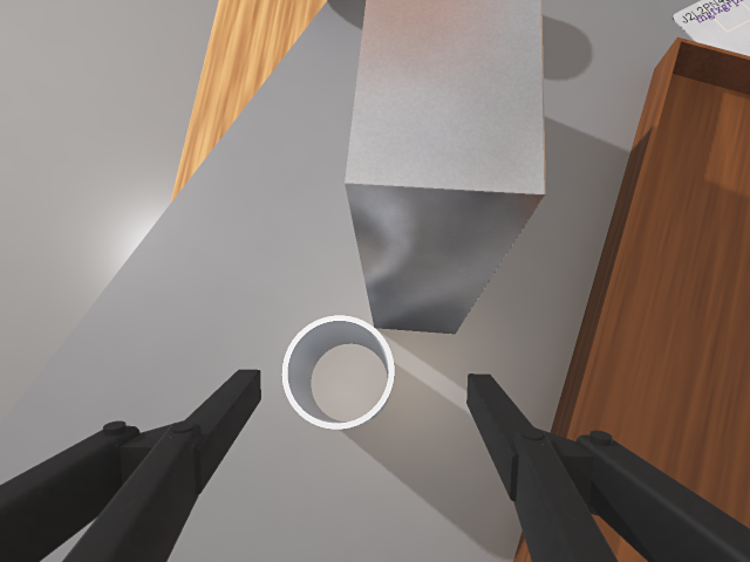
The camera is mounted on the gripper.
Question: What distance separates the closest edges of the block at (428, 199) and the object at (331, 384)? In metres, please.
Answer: 0.009

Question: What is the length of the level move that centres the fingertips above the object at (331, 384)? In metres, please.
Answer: 0.017

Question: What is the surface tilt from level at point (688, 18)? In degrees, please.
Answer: 0

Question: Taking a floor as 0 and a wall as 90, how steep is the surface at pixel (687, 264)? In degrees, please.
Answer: 0

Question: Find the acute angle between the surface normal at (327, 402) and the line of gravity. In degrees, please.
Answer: 0

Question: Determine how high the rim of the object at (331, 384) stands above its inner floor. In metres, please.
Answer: 0.053

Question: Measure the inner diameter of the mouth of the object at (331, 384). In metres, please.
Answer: 0.042

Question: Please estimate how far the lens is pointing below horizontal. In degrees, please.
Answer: 73

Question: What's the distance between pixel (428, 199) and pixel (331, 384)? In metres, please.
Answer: 0.160

